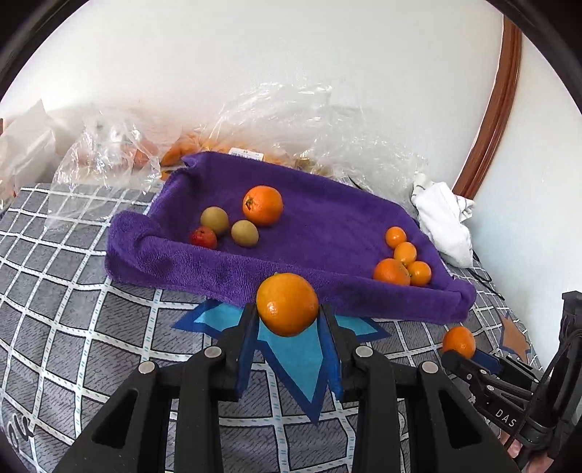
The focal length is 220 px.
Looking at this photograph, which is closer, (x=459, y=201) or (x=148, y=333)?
(x=148, y=333)

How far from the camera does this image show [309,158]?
0.372m

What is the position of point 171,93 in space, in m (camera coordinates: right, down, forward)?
(-0.222, -0.304, 0.303)

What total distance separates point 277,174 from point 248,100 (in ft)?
0.512

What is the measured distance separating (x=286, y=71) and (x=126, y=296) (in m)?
0.433

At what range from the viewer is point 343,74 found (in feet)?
1.085

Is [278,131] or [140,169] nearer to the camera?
[140,169]

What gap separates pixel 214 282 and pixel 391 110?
0.502 m

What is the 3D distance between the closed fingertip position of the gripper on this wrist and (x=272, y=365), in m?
0.041

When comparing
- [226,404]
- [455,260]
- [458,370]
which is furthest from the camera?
[455,260]

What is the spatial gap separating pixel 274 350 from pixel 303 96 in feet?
1.184

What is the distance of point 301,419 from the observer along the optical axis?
108mm

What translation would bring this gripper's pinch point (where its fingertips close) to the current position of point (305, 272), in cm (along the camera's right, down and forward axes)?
(1.2, -2.1, 2.6)

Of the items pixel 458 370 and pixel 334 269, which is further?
pixel 334 269

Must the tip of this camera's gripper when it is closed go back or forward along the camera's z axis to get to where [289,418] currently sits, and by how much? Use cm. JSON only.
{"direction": "back", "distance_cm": 2.4}

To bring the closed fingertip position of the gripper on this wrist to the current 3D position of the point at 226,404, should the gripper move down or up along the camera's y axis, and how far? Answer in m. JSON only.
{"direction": "down", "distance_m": 0.053}

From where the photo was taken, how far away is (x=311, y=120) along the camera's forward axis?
36.0 centimetres

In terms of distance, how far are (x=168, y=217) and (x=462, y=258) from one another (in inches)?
17.00

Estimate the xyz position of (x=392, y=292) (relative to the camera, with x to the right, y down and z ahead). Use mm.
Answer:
(90, 34, 176)

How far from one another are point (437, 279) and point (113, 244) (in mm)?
340

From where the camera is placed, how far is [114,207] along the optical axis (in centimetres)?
18.7

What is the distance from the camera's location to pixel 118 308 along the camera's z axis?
119mm

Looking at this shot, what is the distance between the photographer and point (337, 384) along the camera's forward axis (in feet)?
0.226

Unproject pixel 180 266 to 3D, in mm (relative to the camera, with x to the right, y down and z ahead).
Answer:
(-73, 9, 142)

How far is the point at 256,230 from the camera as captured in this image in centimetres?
20.2

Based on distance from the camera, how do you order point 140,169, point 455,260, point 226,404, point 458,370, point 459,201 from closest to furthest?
point 226,404, point 458,370, point 140,169, point 455,260, point 459,201

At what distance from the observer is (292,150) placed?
0.374 m
